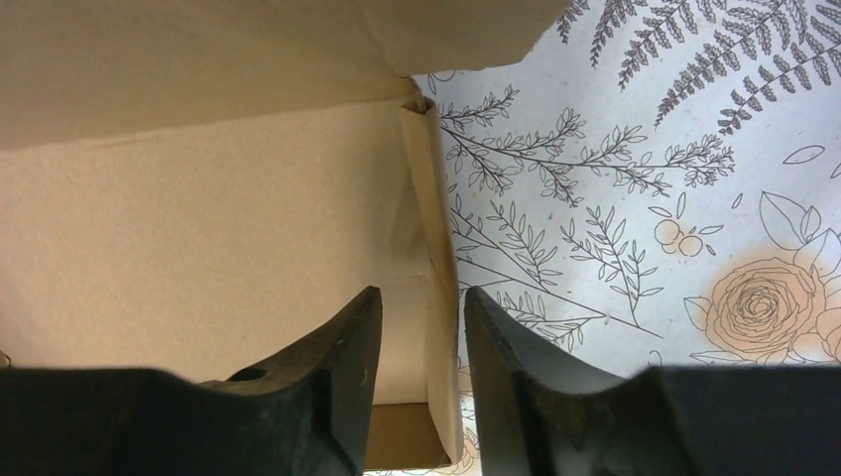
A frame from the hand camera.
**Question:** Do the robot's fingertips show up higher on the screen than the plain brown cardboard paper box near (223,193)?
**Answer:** No.

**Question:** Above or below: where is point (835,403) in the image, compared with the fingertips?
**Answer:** Below.

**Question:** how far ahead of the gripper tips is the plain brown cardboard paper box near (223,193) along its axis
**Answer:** ~4.1 cm.

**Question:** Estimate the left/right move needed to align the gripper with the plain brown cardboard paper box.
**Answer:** 7.8 cm to the left.

